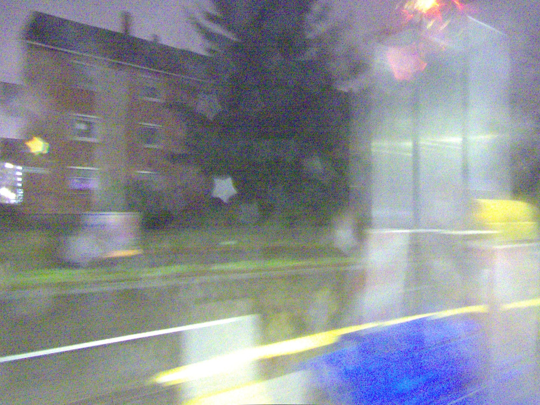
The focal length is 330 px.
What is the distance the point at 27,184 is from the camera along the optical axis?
57.4ft

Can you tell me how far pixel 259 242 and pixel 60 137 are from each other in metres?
13.6

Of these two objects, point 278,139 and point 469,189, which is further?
point 278,139

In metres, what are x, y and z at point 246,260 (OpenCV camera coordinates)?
(-0.59, 1.39, 8.37)

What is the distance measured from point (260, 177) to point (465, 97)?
1162 centimetres

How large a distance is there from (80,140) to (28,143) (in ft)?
7.49

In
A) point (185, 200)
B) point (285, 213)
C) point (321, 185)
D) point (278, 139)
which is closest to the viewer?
point (321, 185)

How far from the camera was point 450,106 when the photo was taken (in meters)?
2.78

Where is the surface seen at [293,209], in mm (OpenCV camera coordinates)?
(966, 288, 13396)

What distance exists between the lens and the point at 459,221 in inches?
105

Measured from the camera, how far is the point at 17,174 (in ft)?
56.7

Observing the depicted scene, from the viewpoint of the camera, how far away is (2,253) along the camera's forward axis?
8.53 m

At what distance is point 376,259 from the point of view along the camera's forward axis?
3.42m

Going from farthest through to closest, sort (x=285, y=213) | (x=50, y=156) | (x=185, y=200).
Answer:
(x=185, y=200), (x=50, y=156), (x=285, y=213)

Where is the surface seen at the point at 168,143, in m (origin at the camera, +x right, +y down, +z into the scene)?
(-6.27, -3.51, 20.90)

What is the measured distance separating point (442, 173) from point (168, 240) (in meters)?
9.31

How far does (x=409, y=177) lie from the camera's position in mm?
3117

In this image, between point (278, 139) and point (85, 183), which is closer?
point (278, 139)

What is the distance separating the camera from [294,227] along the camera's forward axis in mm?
12296

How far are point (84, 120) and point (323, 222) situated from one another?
1456cm

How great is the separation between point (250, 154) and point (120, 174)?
9726 mm

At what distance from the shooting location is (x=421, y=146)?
2.96 metres

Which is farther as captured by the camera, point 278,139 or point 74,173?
point 74,173
